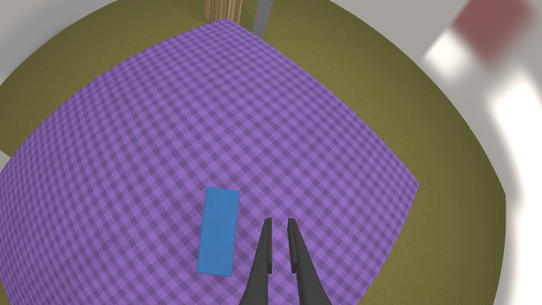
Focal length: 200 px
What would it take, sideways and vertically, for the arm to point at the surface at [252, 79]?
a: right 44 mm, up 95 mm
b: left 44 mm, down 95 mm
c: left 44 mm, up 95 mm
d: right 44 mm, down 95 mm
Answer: c
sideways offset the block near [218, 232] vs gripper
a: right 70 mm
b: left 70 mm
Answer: b
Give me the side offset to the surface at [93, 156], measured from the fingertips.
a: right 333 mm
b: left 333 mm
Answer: b
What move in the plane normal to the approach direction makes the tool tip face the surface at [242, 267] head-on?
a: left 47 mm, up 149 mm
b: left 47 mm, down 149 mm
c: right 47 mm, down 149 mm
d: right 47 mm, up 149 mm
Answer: b
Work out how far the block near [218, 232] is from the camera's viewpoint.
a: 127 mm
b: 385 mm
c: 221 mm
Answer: c
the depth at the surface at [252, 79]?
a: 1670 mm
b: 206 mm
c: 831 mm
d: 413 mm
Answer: d
